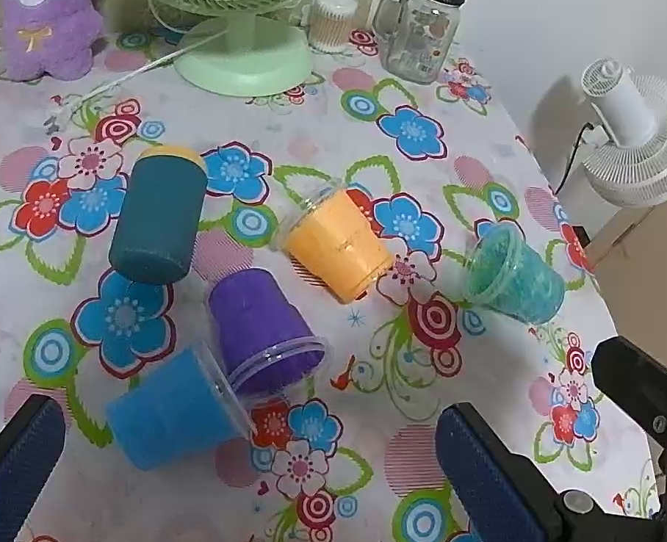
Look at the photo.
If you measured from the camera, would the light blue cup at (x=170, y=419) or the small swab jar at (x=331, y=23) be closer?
light blue cup
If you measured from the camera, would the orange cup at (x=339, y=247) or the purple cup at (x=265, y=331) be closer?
purple cup
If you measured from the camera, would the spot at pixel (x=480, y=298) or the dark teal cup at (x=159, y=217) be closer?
dark teal cup at (x=159, y=217)
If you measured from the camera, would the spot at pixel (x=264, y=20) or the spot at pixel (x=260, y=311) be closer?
spot at pixel (x=260, y=311)
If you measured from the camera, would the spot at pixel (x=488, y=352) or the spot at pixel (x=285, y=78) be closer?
spot at pixel (x=488, y=352)
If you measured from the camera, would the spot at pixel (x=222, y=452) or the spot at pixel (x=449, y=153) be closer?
spot at pixel (x=222, y=452)
